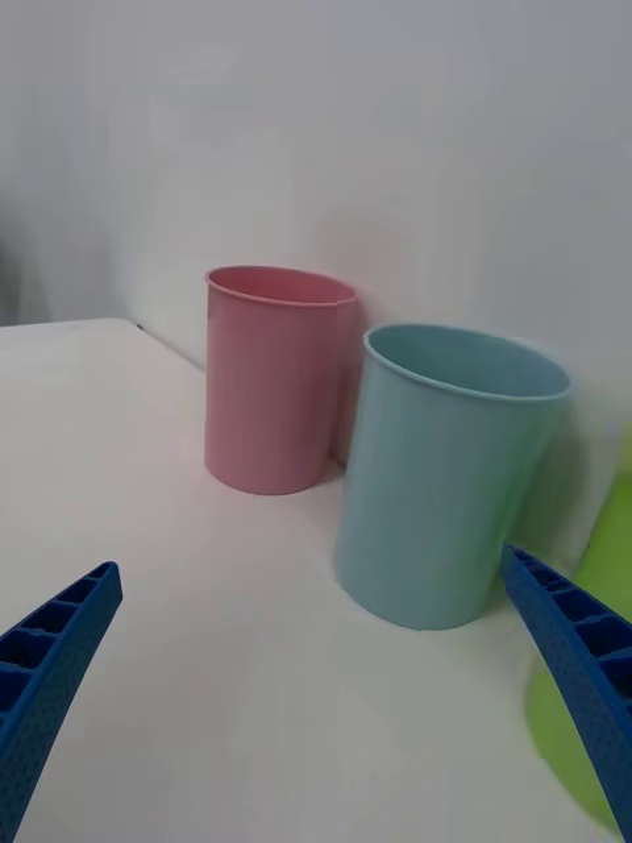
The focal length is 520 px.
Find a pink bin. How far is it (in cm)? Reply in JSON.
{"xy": [275, 381], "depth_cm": 52.1}
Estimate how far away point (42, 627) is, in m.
0.115
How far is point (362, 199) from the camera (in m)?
0.555
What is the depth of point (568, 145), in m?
0.399
